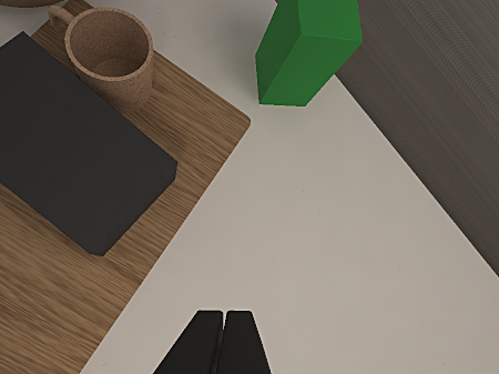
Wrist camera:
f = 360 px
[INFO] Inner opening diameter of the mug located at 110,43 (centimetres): 7.1 cm
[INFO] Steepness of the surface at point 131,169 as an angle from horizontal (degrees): 0 degrees
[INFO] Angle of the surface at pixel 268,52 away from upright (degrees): 0 degrees
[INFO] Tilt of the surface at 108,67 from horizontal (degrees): 1 degree
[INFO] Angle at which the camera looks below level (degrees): 72 degrees
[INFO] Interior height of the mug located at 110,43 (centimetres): 8.0 cm
